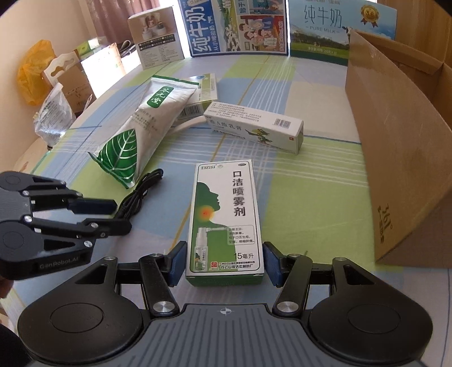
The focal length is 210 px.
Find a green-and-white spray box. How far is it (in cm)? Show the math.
Pixel: (226, 220)
Opposite edges: (189, 224), (259, 221)
Apparent size = sqrt((259 - 189)^2 + (224 - 221)^2) = 70 px
Real size: about 4.8 cm
Depth = focal length * real size / apparent size = 210 * 4.8 / 70 = 14.4 cm
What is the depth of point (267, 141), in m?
0.247
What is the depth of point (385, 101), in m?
0.143
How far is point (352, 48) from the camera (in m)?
0.232
